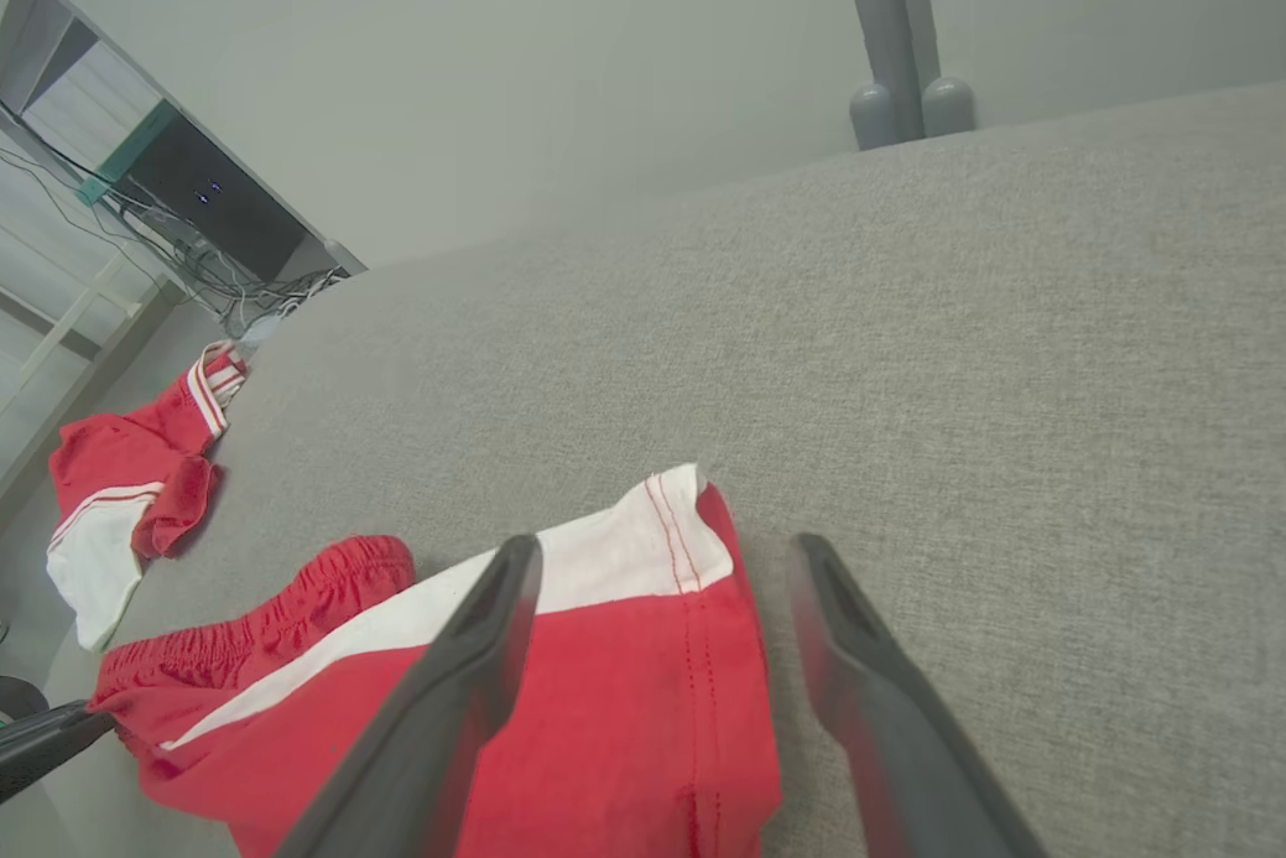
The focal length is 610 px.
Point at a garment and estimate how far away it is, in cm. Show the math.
Position in the image: (134, 472)
Opposite edges: (50, 577), (233, 344)
Apparent size = √((233 − 50)² + (577 − 344)²) = 296 px
Physical size ≈ 24.6 cm
Distance = focal length × physical size ÷ apparent size = 610 × 24.6 ÷ 296 = 50.7 cm
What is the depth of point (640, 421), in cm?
25.7
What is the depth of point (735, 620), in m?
0.167
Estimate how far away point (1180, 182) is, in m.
0.206
